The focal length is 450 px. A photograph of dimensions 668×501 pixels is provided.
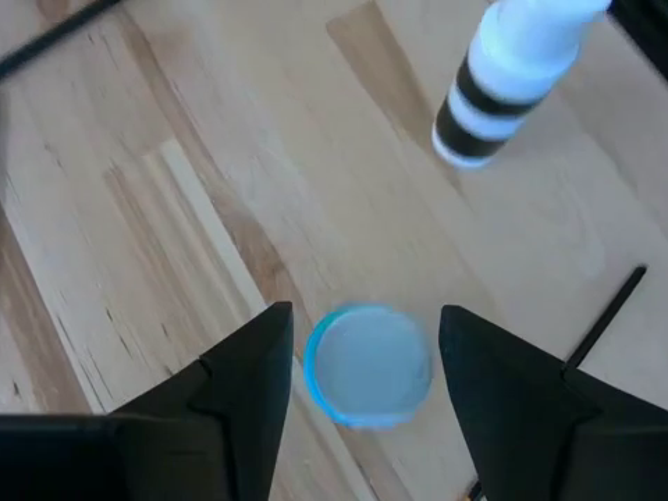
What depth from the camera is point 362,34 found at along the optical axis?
0.767ft

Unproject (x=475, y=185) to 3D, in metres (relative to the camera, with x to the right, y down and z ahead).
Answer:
(0.067, -0.031, 0.215)

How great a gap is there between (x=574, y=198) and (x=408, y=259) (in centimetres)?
8.5

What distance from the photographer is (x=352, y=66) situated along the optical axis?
0.229 m

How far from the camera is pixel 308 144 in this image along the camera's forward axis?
220 millimetres

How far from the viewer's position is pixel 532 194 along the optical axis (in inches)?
8.43

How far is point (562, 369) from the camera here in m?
0.072

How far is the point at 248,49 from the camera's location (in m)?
0.232

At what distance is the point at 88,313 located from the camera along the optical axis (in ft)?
0.657

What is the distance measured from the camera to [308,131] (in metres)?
0.221

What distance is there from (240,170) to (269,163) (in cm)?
1.4

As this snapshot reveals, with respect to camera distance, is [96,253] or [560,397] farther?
[96,253]

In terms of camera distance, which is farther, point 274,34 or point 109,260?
point 274,34

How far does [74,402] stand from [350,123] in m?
0.178

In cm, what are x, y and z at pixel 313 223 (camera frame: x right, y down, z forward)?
(-1.0, -1.3, 21.0)

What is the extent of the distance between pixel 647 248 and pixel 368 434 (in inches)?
6.06

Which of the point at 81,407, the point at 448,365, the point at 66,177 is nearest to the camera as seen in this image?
the point at 448,365
